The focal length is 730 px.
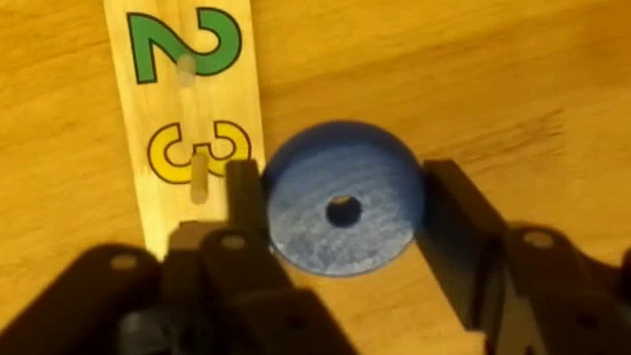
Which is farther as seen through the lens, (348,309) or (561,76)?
(348,309)

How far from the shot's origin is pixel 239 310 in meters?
0.100

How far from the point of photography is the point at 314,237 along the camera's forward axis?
0.537 ft

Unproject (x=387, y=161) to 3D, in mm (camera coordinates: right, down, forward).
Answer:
(15, -4, 160)

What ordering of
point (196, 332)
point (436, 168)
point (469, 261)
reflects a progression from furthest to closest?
point (436, 168) → point (469, 261) → point (196, 332)

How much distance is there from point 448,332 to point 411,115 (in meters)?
0.111

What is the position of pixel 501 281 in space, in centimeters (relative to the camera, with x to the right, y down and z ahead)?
(3.2, 1.8, 13.5)

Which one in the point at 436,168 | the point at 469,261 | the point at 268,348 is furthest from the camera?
the point at 436,168

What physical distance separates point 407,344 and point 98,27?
201 mm

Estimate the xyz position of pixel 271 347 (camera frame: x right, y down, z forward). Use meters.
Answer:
(-0.006, 0.021, 0.092)

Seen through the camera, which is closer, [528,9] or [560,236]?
[560,236]

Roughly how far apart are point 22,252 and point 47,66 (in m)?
0.086

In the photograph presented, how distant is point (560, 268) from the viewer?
126 millimetres

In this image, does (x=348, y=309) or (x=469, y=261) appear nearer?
(x=469, y=261)

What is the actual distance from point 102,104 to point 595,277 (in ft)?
0.666

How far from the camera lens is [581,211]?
330mm

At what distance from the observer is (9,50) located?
0.868 ft

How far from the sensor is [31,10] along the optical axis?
0.259 m

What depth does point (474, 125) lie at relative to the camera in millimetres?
305

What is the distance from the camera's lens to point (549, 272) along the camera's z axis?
0.408 ft

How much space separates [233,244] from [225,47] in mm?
157

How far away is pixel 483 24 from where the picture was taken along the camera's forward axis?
28.7 cm

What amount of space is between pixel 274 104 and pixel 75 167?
8.6 centimetres
